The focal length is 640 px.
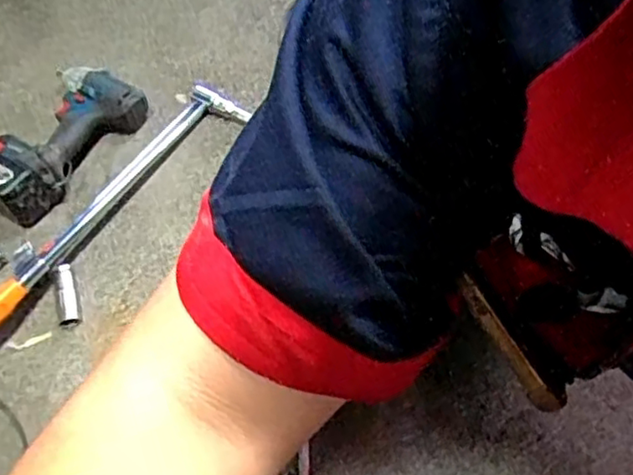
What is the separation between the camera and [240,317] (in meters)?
0.24

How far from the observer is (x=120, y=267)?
839 mm

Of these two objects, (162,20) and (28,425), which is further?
(162,20)

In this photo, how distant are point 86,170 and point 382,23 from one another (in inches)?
29.67

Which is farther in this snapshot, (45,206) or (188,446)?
(45,206)

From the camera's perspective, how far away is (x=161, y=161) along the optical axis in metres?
0.89

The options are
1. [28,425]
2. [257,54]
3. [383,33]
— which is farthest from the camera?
[257,54]

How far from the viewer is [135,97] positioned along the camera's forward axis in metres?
0.89

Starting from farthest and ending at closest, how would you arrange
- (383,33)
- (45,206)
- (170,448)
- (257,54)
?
(257,54) → (45,206) → (170,448) → (383,33)

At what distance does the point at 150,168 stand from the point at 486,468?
567 millimetres

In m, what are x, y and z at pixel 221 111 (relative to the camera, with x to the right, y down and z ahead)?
(-0.135, -0.179, 0.919)

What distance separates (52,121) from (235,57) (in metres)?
0.28

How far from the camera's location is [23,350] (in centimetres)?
78.9

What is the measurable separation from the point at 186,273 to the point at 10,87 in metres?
0.84

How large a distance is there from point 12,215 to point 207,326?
2.246ft

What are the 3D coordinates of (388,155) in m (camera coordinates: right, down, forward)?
(0.024, -0.028, 0.216)

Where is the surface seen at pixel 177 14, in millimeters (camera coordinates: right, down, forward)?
(-220, -354, 1027)

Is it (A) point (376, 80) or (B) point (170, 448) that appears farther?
(B) point (170, 448)

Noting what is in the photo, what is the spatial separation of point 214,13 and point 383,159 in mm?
879

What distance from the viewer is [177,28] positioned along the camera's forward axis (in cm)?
101.2

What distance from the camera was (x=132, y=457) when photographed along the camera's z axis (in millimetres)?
238

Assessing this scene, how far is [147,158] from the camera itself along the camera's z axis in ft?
2.88

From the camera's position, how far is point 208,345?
0.25 m
